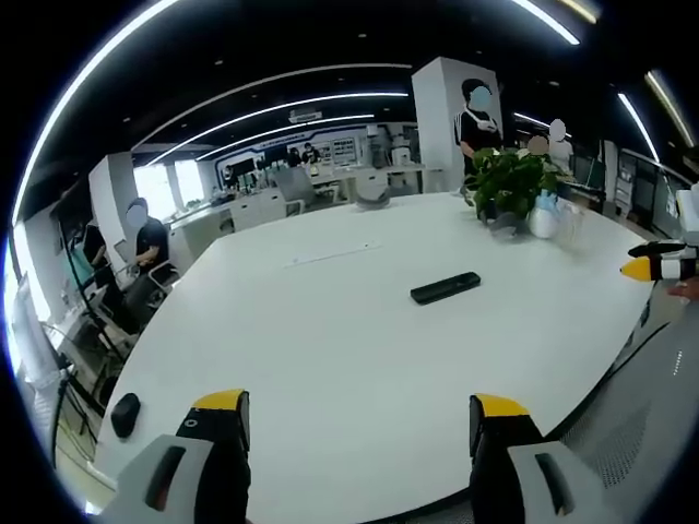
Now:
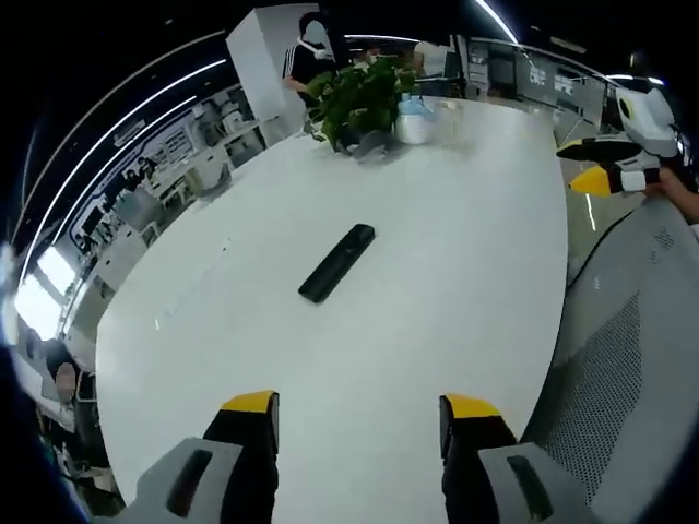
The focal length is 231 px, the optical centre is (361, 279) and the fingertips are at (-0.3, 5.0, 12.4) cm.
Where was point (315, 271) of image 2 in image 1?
[428, 285]
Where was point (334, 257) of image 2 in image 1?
[445, 283]
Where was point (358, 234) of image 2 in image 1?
[469, 278]
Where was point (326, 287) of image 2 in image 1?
[431, 298]
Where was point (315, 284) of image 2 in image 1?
[424, 292]
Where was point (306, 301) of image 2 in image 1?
[412, 301]
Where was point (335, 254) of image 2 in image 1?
[447, 282]
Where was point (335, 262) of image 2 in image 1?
[444, 286]
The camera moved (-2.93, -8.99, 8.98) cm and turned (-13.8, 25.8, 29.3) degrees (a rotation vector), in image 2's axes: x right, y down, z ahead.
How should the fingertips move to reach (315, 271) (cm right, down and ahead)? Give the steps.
Match in image 1: (428, 285)
Lens distortion: small
Corrected for the turn = (428, 285) rotated by (13.8, -25.8, -29.3) degrees = (306, 223)
Shift in y = 223 − 271 = -48 px
Pixels from centre = 223 − 279 = -56 px
Depth = (focal length × move down − pixels from centre × move ahead) / shift = (231 × (-8.99) − (-56) × 8.98) / (-48) = (-2076.69 − (-502.88)) / (-48) = -1573.81 / (-48) = 32.8 cm
Right of the camera = (x − centre x) × depth / focal length = (315 − 361) × 32.8 / 231 = -6.5 cm
Down from the camera = (y − centre y) × depth / focal length = (271 − 279) × 32.8 / 231 = -1.1 cm
Offset = (right, down, depth) − fingertips = (-6.5, -1.1, 32.8) − (-0.3, 5.0, 12.4) = (-6.2, -6.1, 20.4) cm
Would the fingertips close on that exact spot? no
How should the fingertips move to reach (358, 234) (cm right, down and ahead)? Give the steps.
Match in image 1: (469, 278)
Lens distortion: too large to triangulate
Depth ≈ 35.3 cm
Right of the camera = (x − centre x) × depth / focal length = (358 − 361) × 35.3 / 231 = -0.5 cm
Down from the camera = (y − centre y) × depth / focal length = (234 − 279) × 35.3 / 231 = -6.9 cm
Offset = (right, down, depth) − fingertips = (-0.5, -6.9, 35.3) − (-0.3, 5.0, 12.4) = (-0.2, -11.9, 22.9) cm
Would the fingertips close on that exact spot? no
